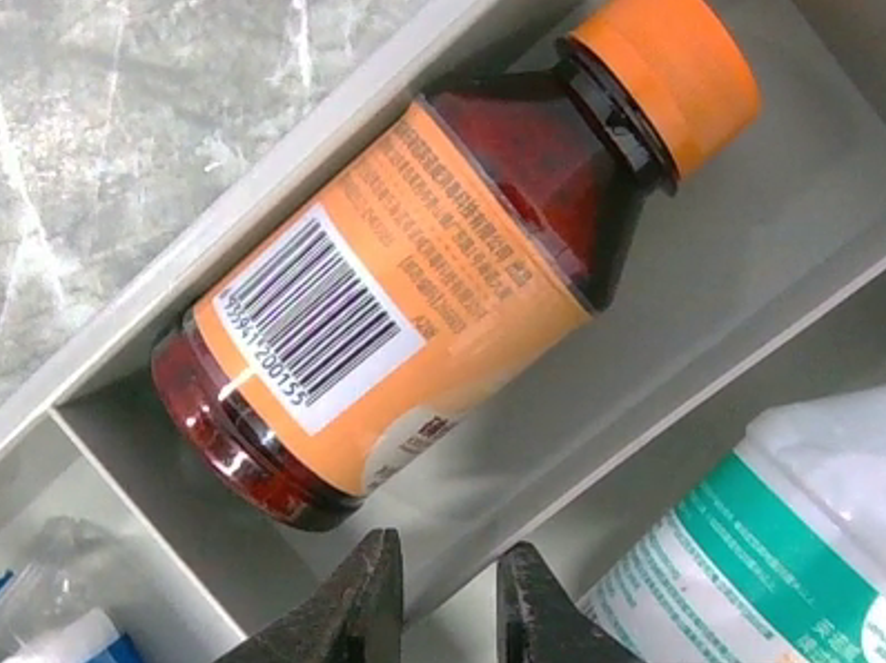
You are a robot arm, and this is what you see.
Question: Longest side of the brown orange-capped bottle — how long (inches)?
Answer: 3.9 inches

Question: Judging by the image, how wide do you think the brown orange-capped bottle is (inches)?
Answer: 1.5 inches

